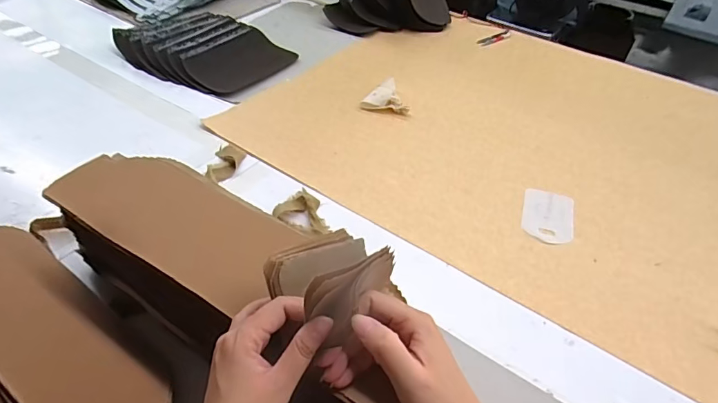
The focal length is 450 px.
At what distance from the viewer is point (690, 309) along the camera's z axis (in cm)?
56.2

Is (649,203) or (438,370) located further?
(649,203)

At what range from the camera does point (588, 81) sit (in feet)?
3.105

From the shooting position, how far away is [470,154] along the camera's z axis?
0.778m

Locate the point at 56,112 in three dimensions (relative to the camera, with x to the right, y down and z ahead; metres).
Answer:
(-0.565, -0.167, 0.847)

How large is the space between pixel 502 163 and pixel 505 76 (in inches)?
11.57

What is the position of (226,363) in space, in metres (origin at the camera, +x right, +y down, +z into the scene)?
(-0.093, 0.113, 0.315)

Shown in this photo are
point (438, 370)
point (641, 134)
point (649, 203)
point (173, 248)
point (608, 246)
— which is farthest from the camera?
point (641, 134)

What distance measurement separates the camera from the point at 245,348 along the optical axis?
1.050ft

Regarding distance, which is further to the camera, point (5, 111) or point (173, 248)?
point (5, 111)

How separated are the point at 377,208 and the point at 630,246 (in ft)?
1.187

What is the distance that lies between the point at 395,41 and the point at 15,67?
83.6 centimetres

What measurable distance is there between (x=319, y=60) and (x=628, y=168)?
2.142 feet

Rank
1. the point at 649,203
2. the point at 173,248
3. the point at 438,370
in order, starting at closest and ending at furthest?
the point at 438,370, the point at 173,248, the point at 649,203

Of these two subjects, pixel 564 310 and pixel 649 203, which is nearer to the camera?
pixel 564 310

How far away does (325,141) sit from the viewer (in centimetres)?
78.9

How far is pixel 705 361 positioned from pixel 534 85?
59.8 centimetres

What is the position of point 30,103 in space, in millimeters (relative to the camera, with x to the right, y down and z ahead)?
(-626, -186, 861)

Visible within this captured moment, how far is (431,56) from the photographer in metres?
1.035

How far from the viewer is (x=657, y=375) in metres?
0.502

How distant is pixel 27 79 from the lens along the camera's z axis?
93.8cm

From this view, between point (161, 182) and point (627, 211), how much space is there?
2.141 feet

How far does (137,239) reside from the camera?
455 millimetres
